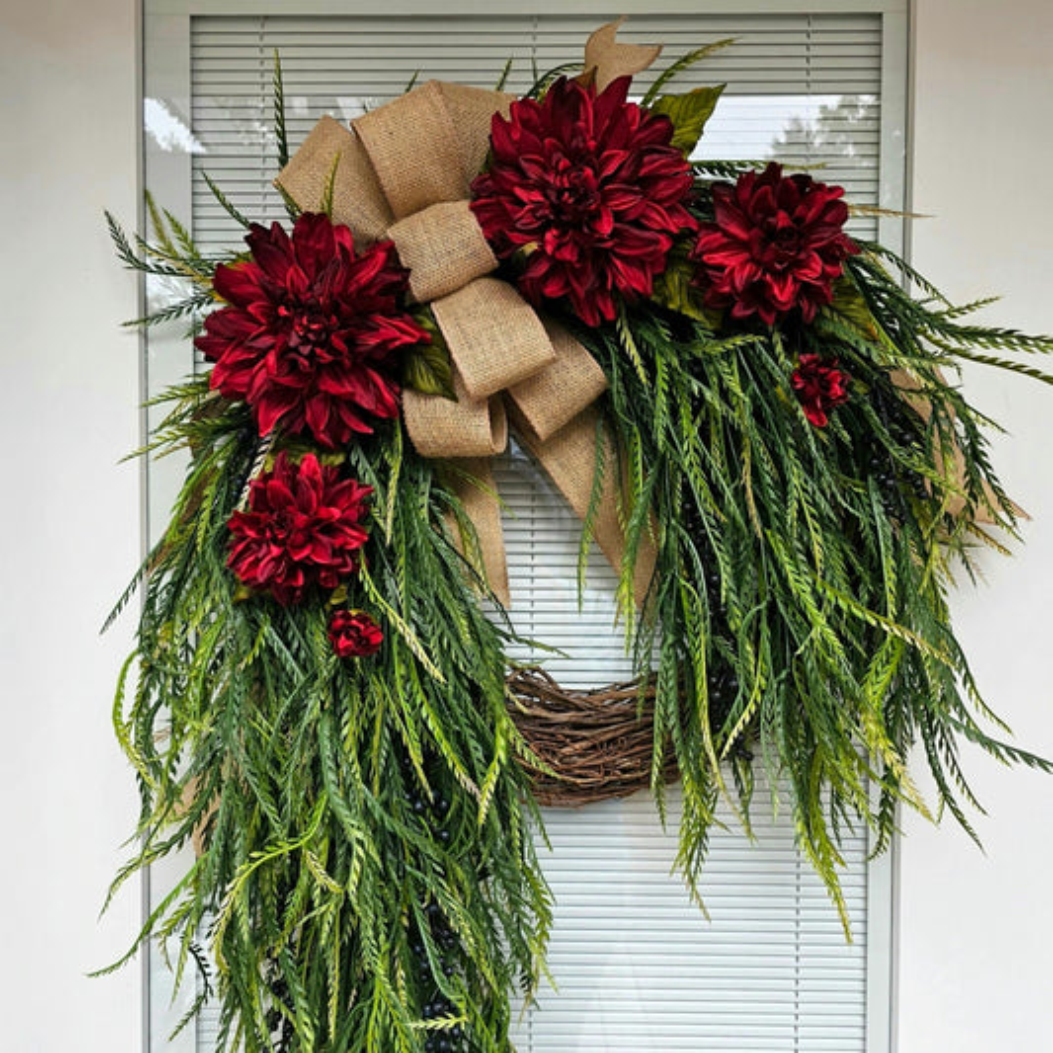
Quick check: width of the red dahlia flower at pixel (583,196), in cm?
17.7 centimetres.

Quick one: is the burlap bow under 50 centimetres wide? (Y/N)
Y.

